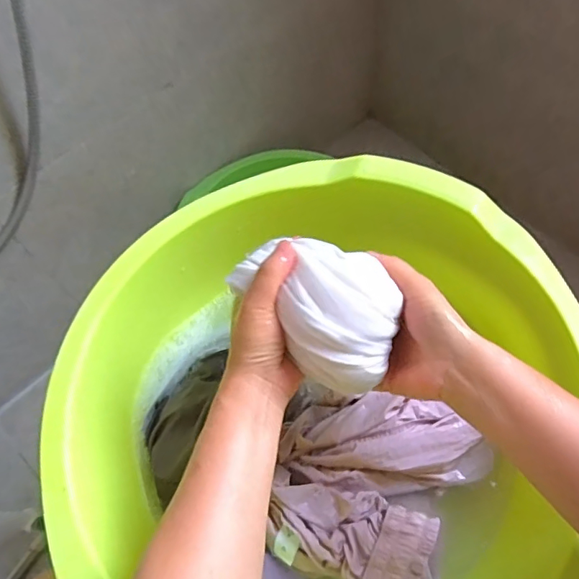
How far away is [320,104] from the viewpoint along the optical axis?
1047 mm

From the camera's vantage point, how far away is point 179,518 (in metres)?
0.29

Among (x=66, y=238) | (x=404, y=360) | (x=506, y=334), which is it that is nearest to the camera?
(x=404, y=360)

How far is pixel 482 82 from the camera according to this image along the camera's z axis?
88.0 cm

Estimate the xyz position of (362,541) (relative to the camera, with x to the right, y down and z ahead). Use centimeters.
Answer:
(6.4, 22.2, 40.6)

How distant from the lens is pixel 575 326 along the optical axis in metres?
0.39

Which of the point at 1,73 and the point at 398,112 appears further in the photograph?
the point at 398,112

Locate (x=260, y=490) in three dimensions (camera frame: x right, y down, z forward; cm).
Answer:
(-1.9, 13.6, 32.2)

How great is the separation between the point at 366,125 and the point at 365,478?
0.87 m

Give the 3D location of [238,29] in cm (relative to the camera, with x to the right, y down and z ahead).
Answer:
(-7.3, -38.8, 79.0)

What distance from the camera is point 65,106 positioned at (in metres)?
0.67

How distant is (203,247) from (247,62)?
469 millimetres

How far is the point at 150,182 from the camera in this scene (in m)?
0.86

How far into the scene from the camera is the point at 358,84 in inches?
41.88

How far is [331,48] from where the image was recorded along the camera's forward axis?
972 millimetres

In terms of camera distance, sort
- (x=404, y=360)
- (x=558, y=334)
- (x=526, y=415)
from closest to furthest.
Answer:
(x=526, y=415), (x=404, y=360), (x=558, y=334)

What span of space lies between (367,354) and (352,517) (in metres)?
0.18

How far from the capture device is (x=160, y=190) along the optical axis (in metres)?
0.89

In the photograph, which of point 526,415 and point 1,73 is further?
point 1,73

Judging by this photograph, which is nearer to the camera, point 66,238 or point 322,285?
point 322,285

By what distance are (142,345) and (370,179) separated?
0.28 metres

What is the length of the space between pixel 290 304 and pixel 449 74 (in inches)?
30.19

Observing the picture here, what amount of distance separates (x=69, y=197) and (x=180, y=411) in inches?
17.97
